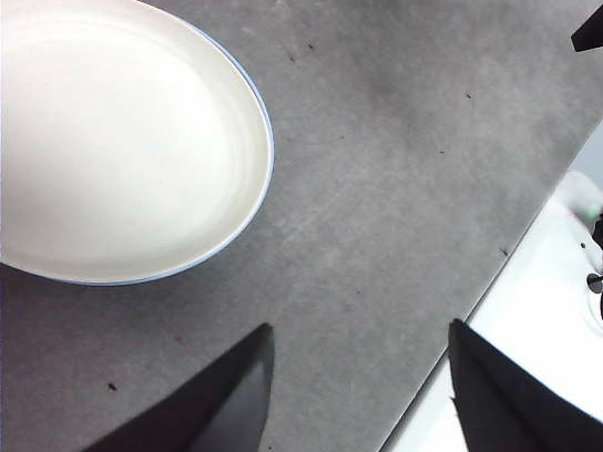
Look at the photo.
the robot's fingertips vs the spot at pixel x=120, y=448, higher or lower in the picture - higher
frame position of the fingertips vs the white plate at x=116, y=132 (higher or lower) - lower
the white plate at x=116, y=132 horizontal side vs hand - left
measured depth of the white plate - 32 cm
